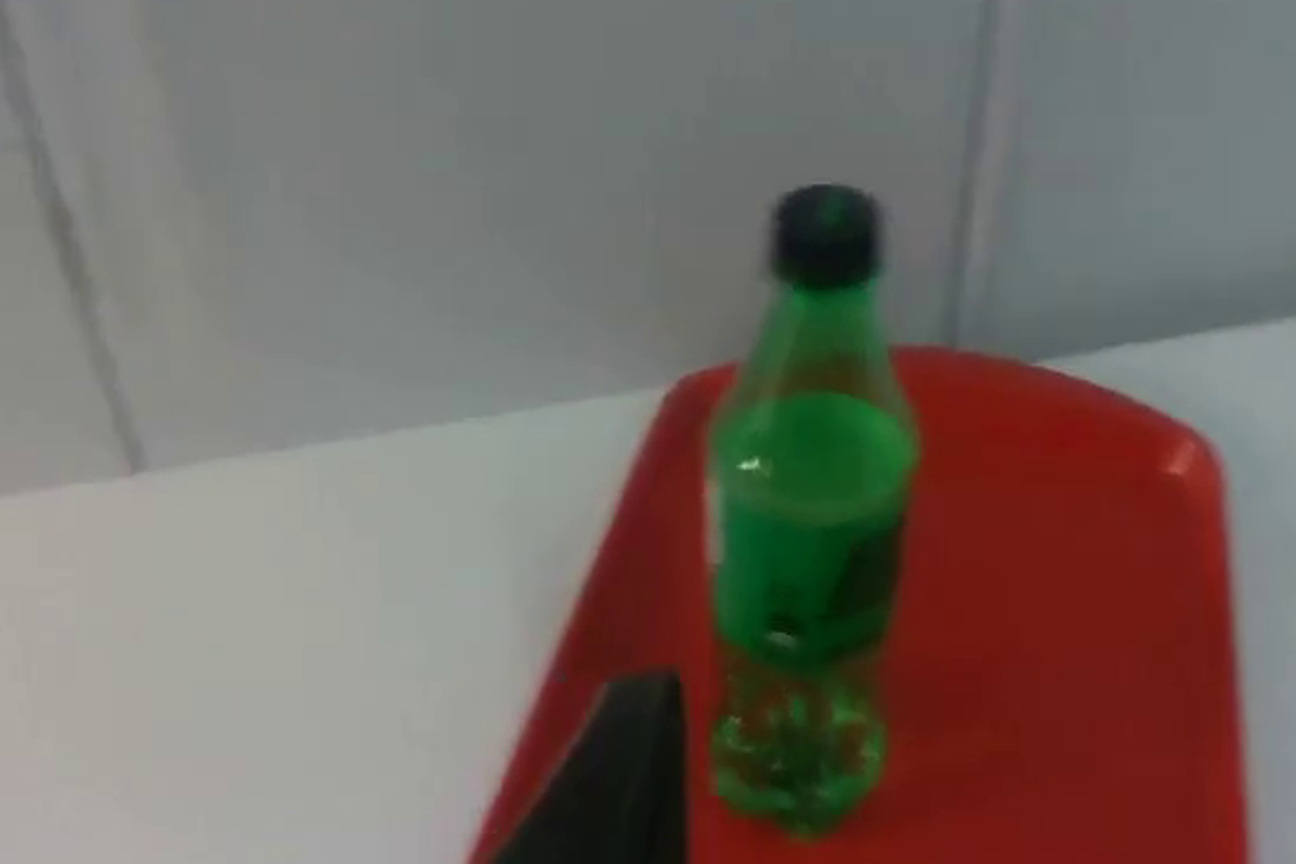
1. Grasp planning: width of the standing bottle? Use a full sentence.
Measured across, the standing bottle comes to 5.8 centimeters.
